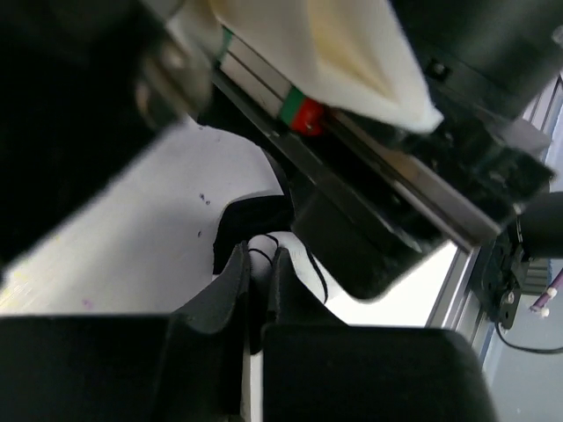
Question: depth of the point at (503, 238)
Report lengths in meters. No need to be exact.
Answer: 0.31 meters

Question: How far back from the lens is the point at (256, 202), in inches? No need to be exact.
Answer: 7 inches

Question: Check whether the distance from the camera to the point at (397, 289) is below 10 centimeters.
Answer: nope

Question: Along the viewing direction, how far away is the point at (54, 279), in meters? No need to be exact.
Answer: 0.12 meters

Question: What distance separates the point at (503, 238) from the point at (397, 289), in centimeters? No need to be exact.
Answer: 15 centimeters

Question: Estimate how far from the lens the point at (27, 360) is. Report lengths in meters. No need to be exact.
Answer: 0.03 meters

